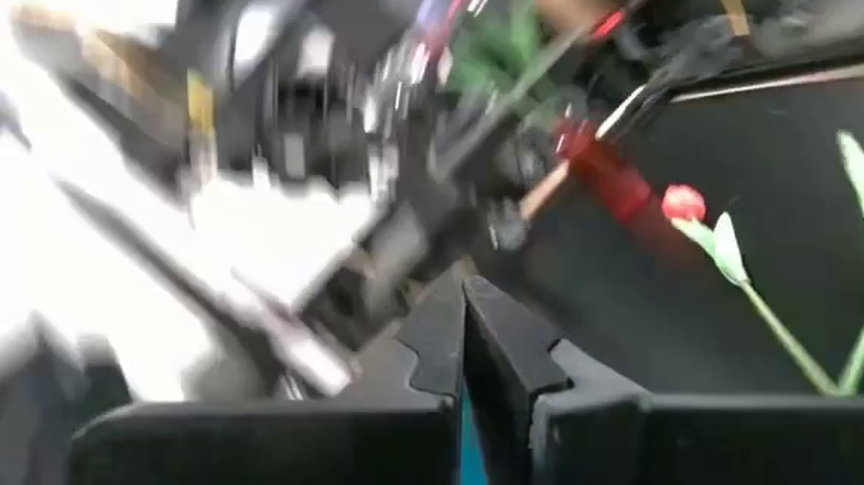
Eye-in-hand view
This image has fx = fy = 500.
<question>Would turning the camera to the right make the leaf at column 727, row 257 drift toward the edge of the frame?</question>
<answer>no</answer>
<question>Which side of the leaf at column 727, row 257 is its near side to the gripper, left or right, as the camera sees it?</question>
<answer>left</answer>
